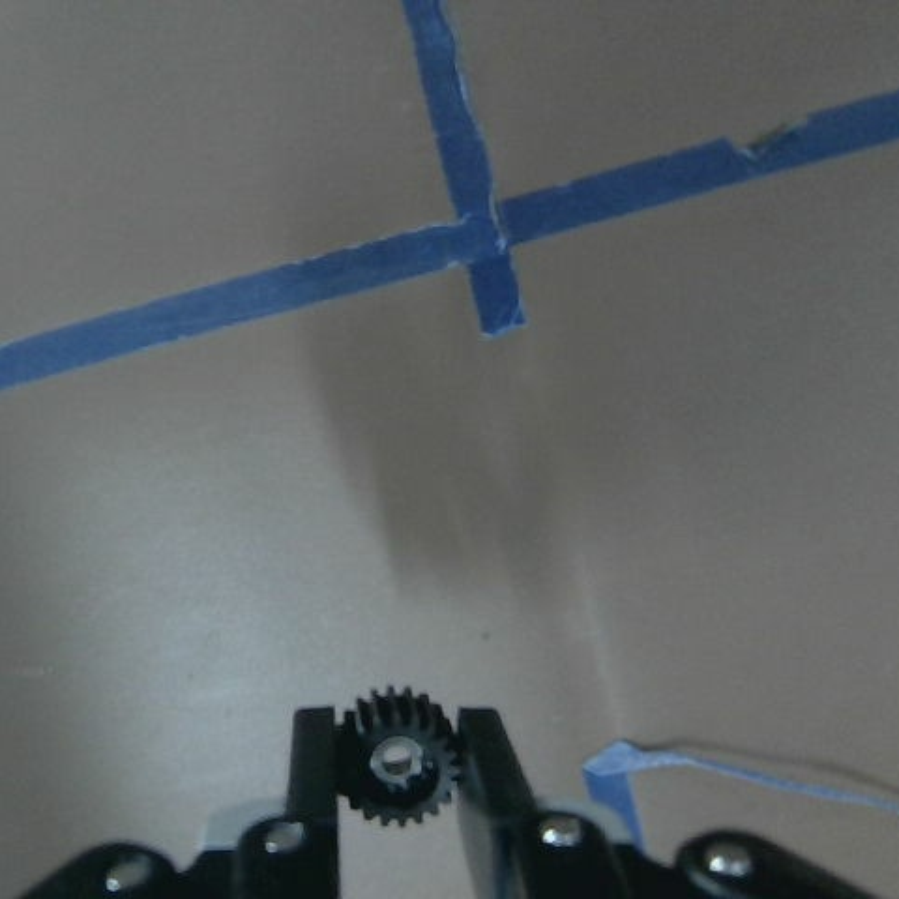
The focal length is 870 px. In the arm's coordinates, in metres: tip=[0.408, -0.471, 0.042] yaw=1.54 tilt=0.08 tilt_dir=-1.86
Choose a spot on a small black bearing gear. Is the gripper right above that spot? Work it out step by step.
Small black bearing gear: pixel (396, 740)
Where the gripper would land: (398, 674)
Error right in the picture ≈ 0.001 m
Error up in the picture ≈ 0.011 m, after correcting for the viewing angle (in raw pixels, the point is below the landing spot)
Picture right, in the arm's axes = (cos(yaw), sin(yaw)) = (cos(1.54), sin(1.54)) = (0.031, 1.000)
Picture up, in the arm's axes = (-sin(yaw), cos(yaw)) = (-1.000, 0.031)
Move = error right × picture right + error up × picture up = 0.001 × (0.031, 1.000) + 0.011 × (-1.000, 0.031) = (-0.011, 0.001) m
New position = tip + move = (0.408, -0.471) + (-0.011, 0.001) = (0.397, -0.470) m
Length of the move = √((-0.011)² + 0.001²) = 0.011 m
Lined up (within 0.02 m)? 0.011 < 0.02, so yes
